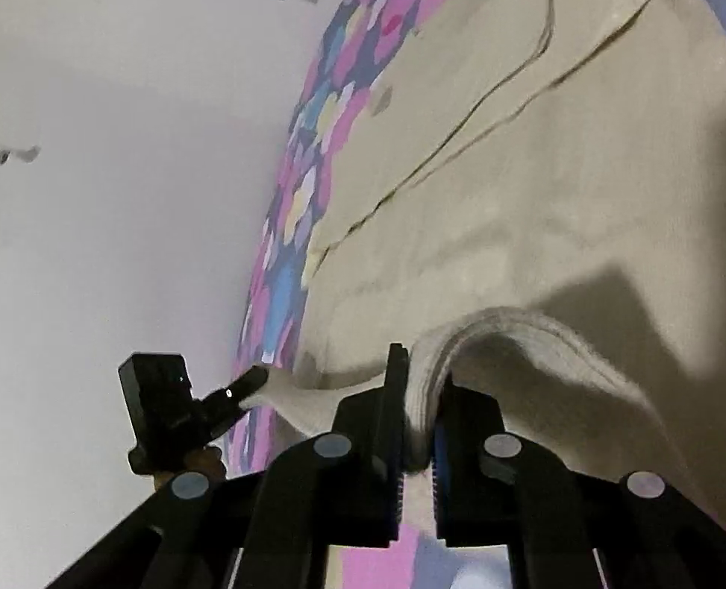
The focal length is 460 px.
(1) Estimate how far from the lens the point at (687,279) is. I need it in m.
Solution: 0.109m
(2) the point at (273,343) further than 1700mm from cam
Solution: No
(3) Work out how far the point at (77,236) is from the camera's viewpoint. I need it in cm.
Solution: 115.2cm
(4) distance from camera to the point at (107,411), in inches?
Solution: 46.2in
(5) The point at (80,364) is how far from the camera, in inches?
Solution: 45.2in
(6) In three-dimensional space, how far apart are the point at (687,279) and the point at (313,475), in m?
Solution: 0.112m
